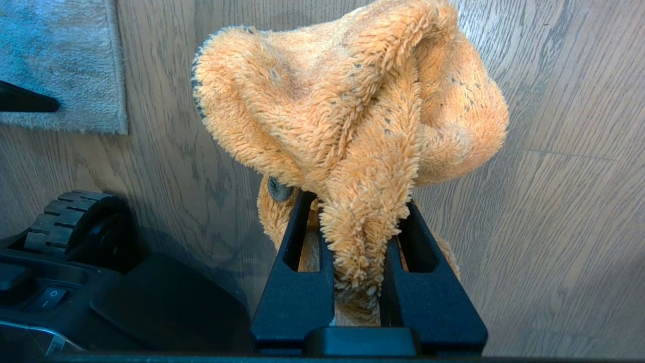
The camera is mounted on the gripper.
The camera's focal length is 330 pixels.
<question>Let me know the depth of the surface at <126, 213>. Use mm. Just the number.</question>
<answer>477</answer>
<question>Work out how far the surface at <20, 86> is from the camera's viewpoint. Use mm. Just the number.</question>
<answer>367</answer>
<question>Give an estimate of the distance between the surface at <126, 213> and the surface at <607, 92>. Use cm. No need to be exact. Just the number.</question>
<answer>65</answer>
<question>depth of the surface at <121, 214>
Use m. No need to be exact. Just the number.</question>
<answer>0.46</answer>
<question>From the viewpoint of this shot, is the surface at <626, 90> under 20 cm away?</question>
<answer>no</answer>
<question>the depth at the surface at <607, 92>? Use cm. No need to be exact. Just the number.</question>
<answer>37</answer>
